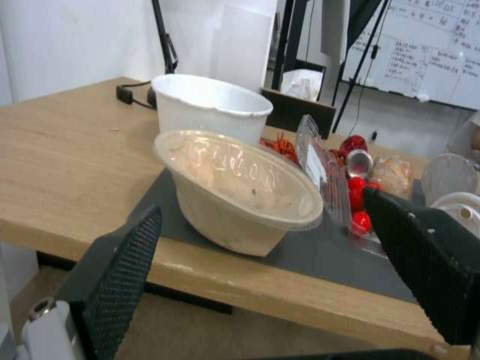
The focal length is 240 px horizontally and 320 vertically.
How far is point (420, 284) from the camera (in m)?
0.08
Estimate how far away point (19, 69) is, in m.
0.83
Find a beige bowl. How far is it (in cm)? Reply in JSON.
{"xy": [232, 211], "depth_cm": 21.1}
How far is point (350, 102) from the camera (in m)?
2.66
